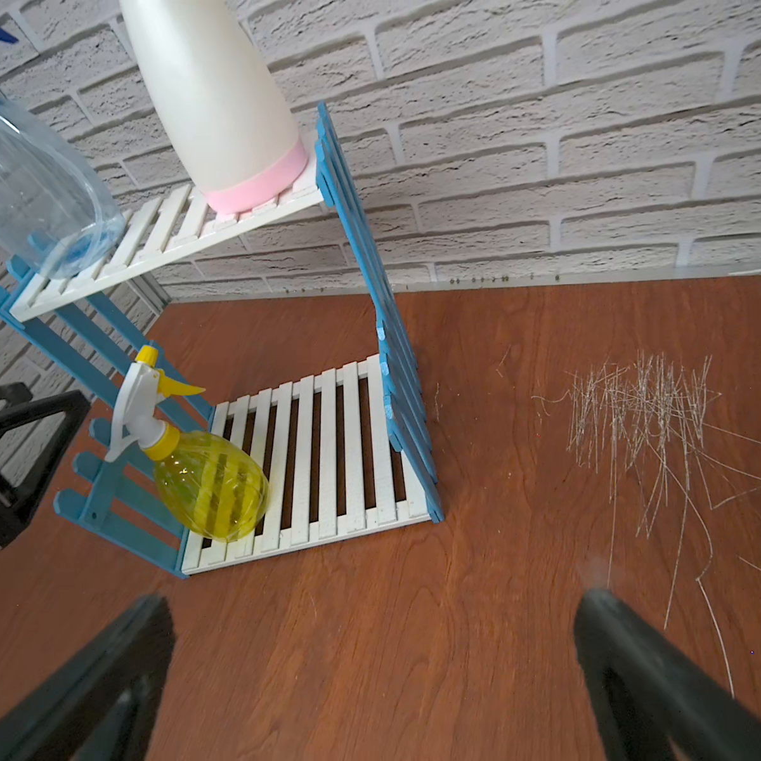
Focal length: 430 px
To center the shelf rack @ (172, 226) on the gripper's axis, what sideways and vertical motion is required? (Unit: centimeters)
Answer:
Move the gripper 16.7 centimeters left and 3.3 centimeters up.
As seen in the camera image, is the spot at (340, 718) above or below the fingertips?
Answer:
In the camera image, the spot at (340, 718) is below the fingertips.
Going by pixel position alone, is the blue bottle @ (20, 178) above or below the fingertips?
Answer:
The blue bottle @ (20, 178) appears above the fingertips in the frame.
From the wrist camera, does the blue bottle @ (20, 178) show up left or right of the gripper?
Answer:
Left, that's it.
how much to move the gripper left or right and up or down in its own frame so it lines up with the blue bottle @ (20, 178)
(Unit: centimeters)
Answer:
Move 25.7 centimeters left and 6.8 centimeters up.
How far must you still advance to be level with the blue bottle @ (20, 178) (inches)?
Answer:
Approximately 10.5 inches.
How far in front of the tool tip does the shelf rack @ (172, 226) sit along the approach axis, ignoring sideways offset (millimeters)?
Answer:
About 293 millimeters, forward only.
